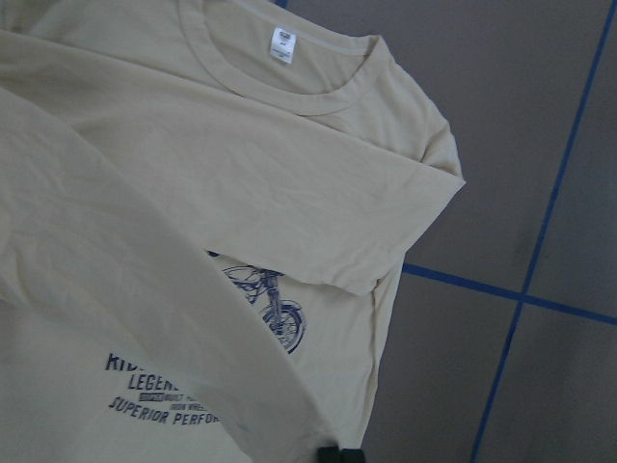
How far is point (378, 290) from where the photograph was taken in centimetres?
46.7

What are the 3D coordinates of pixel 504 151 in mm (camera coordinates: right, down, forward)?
(226, -95, 519)

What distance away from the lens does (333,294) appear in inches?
17.50

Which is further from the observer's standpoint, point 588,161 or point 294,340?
point 588,161

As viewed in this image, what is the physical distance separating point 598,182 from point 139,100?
1.901 feet

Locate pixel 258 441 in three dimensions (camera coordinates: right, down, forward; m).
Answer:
(-0.021, 0.087, 0.188)

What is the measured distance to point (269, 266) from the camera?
16.17 inches

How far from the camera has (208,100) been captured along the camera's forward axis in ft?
1.209

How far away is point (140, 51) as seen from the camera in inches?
13.45

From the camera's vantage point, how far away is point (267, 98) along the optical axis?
1.279 feet

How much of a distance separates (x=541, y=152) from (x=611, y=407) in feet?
1.448

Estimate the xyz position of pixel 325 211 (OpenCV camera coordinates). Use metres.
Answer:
(0.016, -0.021, 0.428)

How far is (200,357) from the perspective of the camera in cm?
19.7

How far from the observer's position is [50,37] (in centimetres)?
31.5

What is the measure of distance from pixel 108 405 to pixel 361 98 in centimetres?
34.9

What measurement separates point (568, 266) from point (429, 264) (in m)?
0.237

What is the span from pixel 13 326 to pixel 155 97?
0.202m

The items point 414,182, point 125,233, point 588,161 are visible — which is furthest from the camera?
point 588,161

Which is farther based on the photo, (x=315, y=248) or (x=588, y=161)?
(x=588, y=161)

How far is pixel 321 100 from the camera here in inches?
16.22

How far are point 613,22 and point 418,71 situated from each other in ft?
1.046

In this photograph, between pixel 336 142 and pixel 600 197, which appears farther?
pixel 600 197

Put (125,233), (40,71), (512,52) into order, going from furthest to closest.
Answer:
(512,52), (40,71), (125,233)
